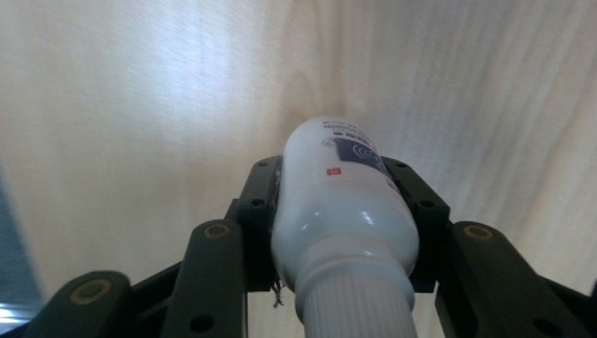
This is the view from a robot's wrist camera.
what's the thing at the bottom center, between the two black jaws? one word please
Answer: bottle
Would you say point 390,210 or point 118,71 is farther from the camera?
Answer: Probably point 118,71.
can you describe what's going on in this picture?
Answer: a black robotic gripper is holding a white plastic bottle with a ribbed cap pointing toward the camera. behind it is a light wood-grain surface with a bright patch of glare near the top left. a bit of something darker shows at the left edge.
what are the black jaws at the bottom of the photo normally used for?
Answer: gripping and holding things
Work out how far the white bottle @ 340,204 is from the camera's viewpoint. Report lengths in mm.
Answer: Somewhere near 67 mm.
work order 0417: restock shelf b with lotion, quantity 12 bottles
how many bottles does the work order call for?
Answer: the work order calls for 12 bottles.
